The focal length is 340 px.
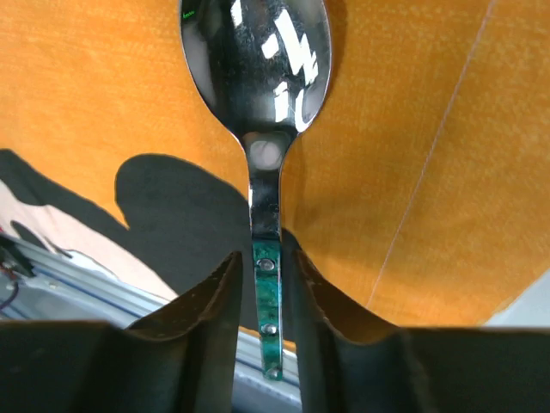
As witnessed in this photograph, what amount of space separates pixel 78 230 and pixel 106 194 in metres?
0.084

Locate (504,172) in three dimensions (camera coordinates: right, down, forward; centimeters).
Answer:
(6.5, -1.0, 9.5)

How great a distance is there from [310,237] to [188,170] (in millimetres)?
63

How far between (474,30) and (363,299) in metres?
0.127

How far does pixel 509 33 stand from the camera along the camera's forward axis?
0.239ft

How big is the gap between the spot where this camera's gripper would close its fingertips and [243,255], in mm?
39

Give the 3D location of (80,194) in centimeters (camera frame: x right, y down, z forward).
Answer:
(-12.4, -1.0, 21.3)

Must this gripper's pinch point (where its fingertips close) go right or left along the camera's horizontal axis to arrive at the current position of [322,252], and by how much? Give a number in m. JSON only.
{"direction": "right", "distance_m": 0.026}

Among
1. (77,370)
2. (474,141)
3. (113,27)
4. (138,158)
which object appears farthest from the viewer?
(138,158)

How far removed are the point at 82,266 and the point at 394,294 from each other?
0.963ft

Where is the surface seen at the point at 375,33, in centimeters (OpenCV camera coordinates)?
(2.5, -4.4, 8.3)

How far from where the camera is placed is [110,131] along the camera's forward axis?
0.155 metres

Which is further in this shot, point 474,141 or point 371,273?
point 371,273

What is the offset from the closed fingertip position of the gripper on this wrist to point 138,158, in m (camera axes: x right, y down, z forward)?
(-0.062, -0.044, 0.012)

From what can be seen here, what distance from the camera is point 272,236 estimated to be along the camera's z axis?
0.421 feet

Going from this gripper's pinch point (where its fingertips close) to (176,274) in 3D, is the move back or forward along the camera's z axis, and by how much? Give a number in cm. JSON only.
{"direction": "forward", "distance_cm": 9.4}

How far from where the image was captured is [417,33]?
8.0cm

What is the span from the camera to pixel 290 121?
0.100 meters

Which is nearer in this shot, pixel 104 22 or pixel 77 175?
pixel 104 22

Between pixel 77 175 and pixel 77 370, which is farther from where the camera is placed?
pixel 77 175

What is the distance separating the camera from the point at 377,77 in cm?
9.1

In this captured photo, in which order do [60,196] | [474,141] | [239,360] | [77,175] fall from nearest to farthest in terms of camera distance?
[474,141], [77,175], [60,196], [239,360]

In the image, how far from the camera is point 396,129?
0.324ft

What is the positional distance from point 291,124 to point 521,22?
58 millimetres

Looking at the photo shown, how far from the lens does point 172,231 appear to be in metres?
0.199

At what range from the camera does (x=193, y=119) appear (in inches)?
5.07
